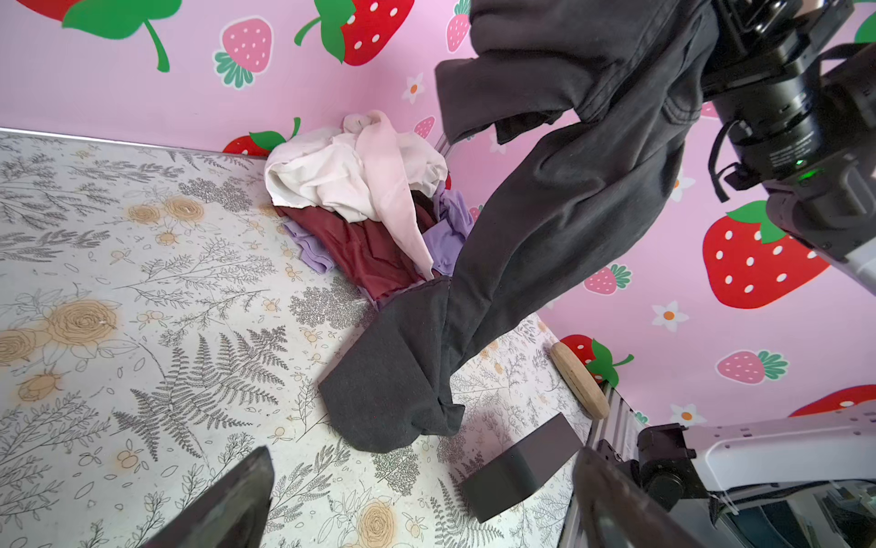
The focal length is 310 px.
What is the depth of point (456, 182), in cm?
87.9
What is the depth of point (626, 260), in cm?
68.2
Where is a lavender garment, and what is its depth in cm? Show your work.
Pixel: (315, 254)
Endpoints: (291, 220), (325, 272)
Size in the image = sqrt((325 - 291)^2 + (272 - 220)^2) = 62 px
True size: about 9.5 cm
Distance = focal length * true size / size in the image = 310 * 9.5 / 62 = 47.5 cm
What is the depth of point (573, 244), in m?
0.292
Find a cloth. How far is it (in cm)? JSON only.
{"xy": [375, 265], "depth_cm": 44.8}
